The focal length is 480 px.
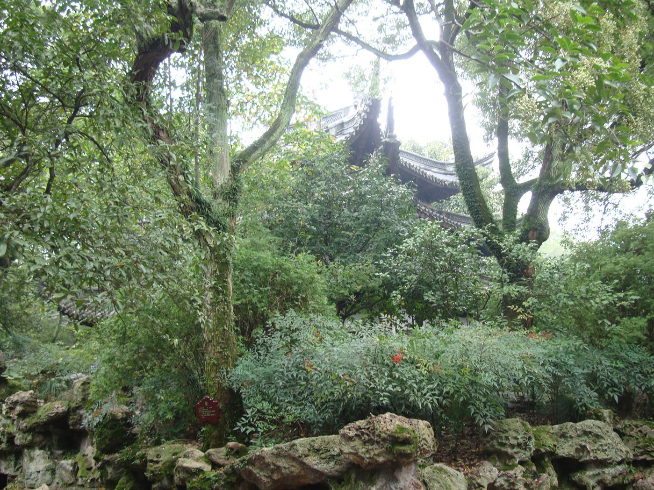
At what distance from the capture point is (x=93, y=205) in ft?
11.9

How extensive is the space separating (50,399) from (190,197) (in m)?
5.91

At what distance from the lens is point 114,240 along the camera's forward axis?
374 centimetres

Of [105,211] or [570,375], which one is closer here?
[105,211]

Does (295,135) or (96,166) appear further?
(295,135)

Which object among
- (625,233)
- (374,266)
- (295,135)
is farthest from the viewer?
(295,135)

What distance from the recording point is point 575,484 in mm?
4523

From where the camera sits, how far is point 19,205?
3117 mm

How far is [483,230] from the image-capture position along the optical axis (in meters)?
7.16

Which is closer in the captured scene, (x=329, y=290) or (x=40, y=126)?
(x=40, y=126)

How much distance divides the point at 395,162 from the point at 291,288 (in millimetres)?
5811

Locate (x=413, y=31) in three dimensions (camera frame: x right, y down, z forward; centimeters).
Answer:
(150, -369, 830)

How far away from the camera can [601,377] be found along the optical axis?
4.95 metres

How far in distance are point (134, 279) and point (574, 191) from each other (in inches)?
285

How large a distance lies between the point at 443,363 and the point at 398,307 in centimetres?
401

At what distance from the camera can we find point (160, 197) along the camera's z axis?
188 inches

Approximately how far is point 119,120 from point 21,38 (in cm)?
84

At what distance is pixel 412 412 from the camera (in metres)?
4.18

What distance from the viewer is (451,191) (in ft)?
39.2

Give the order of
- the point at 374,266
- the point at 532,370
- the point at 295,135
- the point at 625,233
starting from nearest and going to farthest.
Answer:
the point at 532,370 < the point at 625,233 < the point at 374,266 < the point at 295,135

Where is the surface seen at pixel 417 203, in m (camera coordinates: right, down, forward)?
(2.10, -0.97, 11.20)

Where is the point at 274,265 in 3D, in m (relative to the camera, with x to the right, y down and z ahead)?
(-0.66, 0.25, 6.03)

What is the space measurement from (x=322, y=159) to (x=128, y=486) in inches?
246
